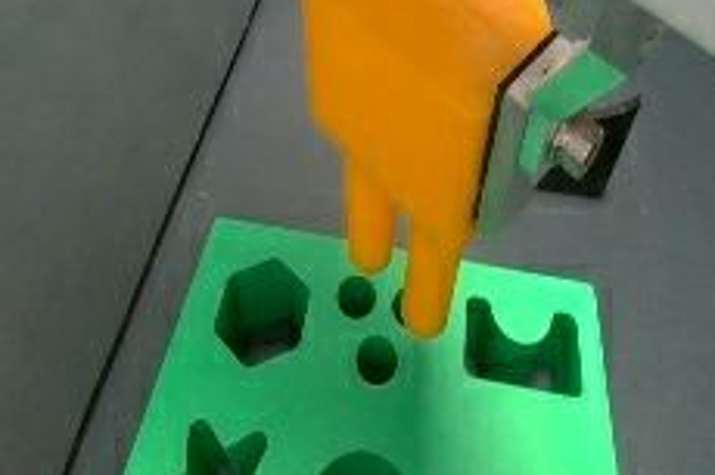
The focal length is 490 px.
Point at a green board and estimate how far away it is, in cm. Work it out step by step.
Position in the image: (293, 374)
Edges: (147, 416), (607, 416)
Apparent span = 607 - 147 = 460 px
True span ≈ 22.9 cm
Distance = focal length * true span / apparent span = 490 * 22.9 / 460 = 24.4 cm
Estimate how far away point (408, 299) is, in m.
0.186
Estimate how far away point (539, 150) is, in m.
0.106
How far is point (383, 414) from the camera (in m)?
0.241
